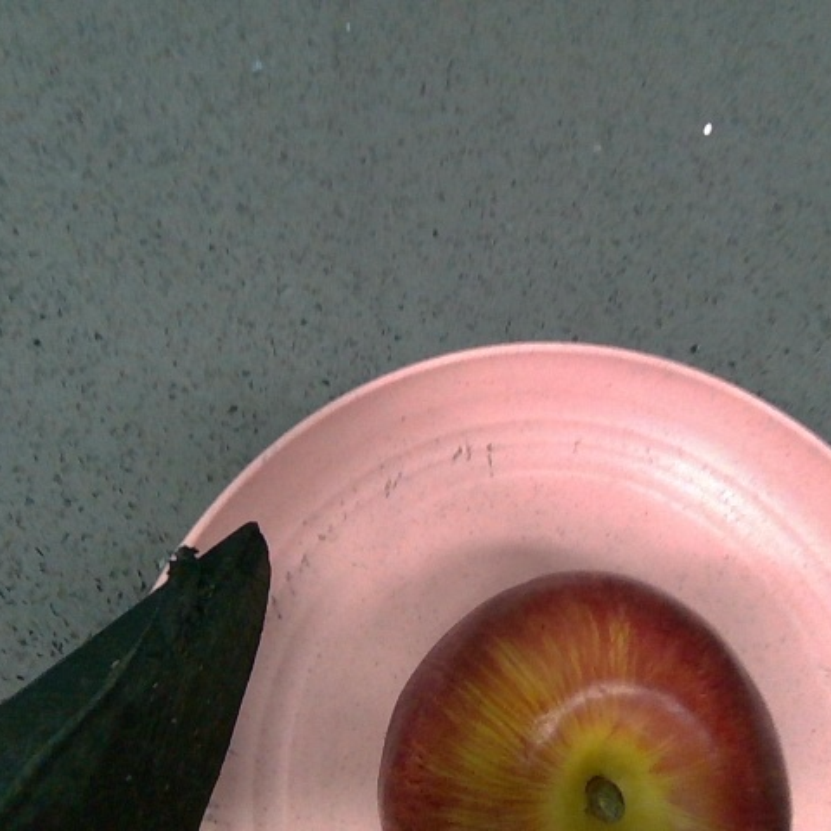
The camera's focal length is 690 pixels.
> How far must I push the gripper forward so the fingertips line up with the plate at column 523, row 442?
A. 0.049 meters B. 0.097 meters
B. 0.097 meters
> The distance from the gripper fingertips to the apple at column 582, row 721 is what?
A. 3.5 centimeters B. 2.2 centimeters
A. 3.5 centimeters
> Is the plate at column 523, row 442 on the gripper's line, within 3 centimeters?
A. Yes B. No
B. No
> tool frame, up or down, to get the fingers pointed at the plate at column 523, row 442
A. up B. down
B. down
